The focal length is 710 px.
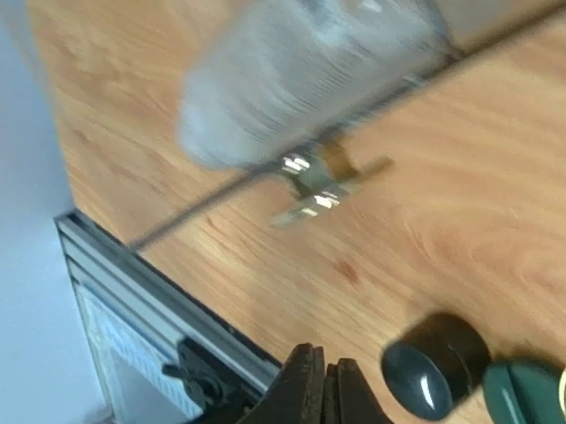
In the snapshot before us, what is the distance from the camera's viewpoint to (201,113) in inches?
8.16

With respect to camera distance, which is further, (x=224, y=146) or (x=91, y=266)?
(x=91, y=266)

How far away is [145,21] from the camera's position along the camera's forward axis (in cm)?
45.1

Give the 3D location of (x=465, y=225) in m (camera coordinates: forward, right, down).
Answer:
(0.311, 0.082, 0.006)

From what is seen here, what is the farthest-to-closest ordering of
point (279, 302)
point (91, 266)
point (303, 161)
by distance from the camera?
point (91, 266) → point (279, 302) → point (303, 161)

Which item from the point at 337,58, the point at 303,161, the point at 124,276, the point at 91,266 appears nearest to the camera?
the point at 337,58

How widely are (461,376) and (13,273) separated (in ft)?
1.71

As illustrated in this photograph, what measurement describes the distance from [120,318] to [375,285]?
1.250 ft

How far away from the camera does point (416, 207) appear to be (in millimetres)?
331

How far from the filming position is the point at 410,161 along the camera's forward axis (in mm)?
322

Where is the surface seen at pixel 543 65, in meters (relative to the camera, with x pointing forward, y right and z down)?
(0.253, 0.094, -0.053)

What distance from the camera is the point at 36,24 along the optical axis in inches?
22.64

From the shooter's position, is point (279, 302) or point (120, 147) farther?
point (120, 147)

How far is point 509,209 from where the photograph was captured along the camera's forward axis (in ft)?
0.95

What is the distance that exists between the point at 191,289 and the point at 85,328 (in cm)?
27.6

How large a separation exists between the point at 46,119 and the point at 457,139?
46.6 cm

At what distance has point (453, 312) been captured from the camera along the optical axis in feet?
1.11

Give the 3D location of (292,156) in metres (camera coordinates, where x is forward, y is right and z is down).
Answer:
(0.192, 0.003, -0.015)

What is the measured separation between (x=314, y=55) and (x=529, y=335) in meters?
0.19

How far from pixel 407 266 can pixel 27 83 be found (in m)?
0.42

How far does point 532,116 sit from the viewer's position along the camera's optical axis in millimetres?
264

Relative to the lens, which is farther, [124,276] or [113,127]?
[124,276]

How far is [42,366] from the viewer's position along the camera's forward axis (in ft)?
2.53
